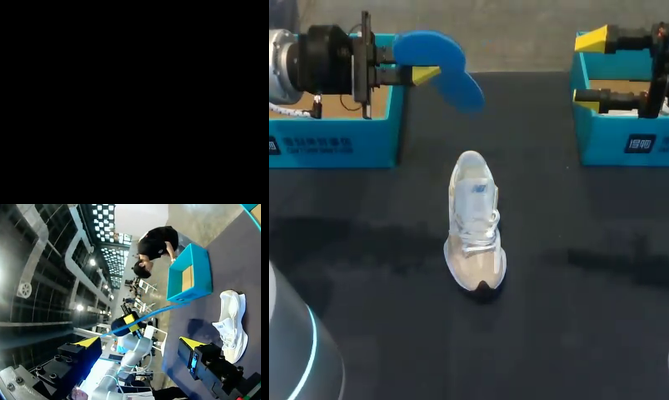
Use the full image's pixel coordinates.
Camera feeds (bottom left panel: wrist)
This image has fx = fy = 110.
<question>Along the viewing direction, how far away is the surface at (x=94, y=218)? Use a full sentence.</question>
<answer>The camera sees the surface at (x=94, y=218) at a depth of 4.800m.</answer>
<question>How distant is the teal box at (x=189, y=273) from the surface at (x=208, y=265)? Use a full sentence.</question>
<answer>The actual distance between the surface at (x=208, y=265) and the teal box at (x=189, y=273) is close to 0.238m.</answer>
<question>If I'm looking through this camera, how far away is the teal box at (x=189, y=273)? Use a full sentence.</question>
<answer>The teal box at (x=189, y=273) appears at a camera distance of 0.730m.</answer>
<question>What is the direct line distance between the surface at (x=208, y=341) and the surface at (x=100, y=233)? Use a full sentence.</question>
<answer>The distance from the surface at (x=208, y=341) to the surface at (x=100, y=233) is 7.759m.</answer>
